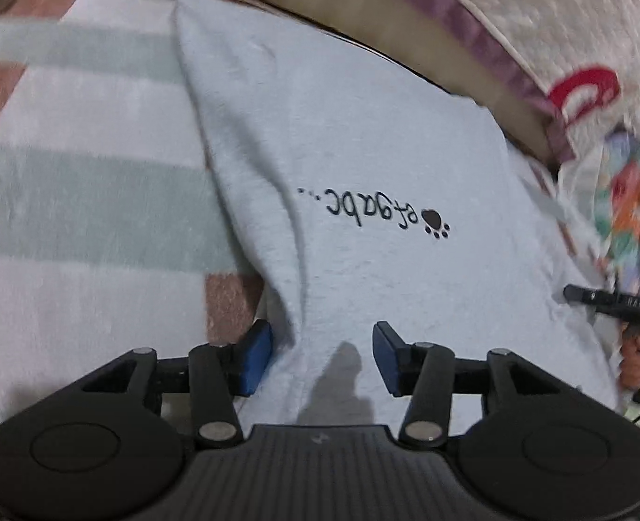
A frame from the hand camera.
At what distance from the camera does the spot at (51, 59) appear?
approximately 14.8cm

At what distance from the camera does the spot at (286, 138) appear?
approximately 22.2cm

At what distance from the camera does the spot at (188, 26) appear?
approximately 22.7cm

